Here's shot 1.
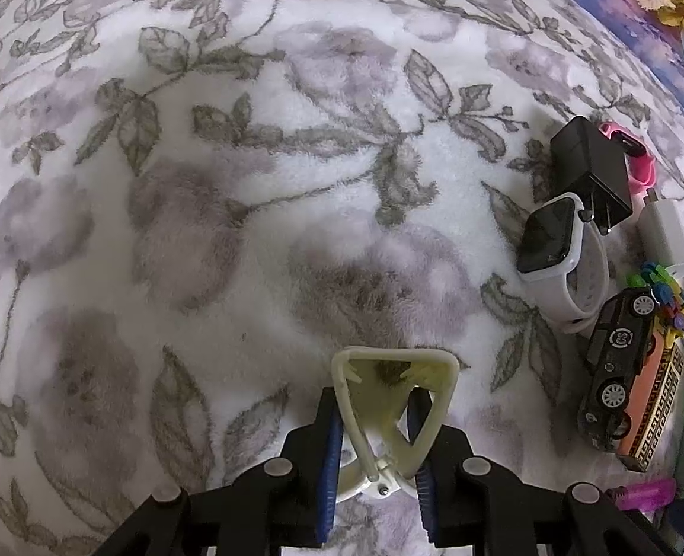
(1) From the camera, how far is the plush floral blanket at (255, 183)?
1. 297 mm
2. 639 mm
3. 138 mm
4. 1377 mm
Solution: 3. 138 mm
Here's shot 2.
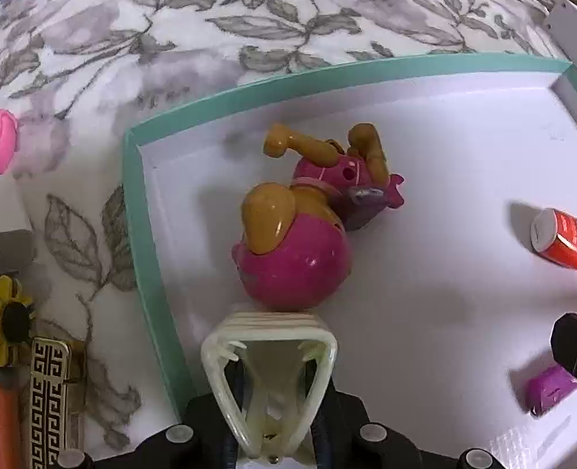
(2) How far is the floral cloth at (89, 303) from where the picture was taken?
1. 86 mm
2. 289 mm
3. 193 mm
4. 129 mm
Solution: 4. 129 mm
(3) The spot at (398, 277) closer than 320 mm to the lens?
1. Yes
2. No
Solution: 1. Yes
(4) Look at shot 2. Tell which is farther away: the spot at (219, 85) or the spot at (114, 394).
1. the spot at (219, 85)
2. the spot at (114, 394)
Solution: 1. the spot at (219, 85)
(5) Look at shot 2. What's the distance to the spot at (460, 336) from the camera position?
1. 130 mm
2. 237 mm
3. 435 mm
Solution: 1. 130 mm
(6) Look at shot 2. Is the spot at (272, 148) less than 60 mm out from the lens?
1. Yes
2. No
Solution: 2. No
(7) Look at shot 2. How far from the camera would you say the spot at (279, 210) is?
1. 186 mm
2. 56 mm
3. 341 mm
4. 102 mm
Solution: 4. 102 mm
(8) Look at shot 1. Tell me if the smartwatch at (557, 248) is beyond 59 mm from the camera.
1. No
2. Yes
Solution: 2. Yes
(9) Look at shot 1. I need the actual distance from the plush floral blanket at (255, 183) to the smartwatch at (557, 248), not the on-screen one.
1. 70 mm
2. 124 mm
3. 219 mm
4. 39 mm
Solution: 2. 124 mm
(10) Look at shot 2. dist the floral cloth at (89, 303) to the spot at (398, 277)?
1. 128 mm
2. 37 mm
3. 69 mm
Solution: 1. 128 mm
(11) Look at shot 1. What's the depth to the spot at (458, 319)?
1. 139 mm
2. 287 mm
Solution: 1. 139 mm
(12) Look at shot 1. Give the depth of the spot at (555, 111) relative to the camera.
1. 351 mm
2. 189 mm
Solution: 2. 189 mm
